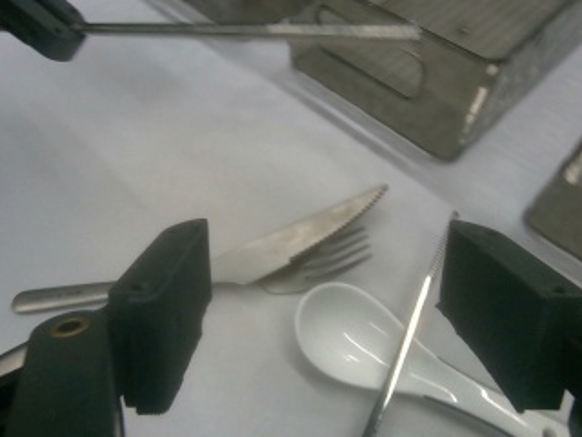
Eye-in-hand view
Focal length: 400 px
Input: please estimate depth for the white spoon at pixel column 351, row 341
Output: 18.2 centimetres
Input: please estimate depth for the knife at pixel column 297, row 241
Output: 21.0 centimetres
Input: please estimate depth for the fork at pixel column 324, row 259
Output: 21.7 centimetres
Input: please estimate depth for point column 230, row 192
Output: 24.7 centimetres
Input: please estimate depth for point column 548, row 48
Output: 23.9 centimetres
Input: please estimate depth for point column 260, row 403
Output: 18.1 centimetres
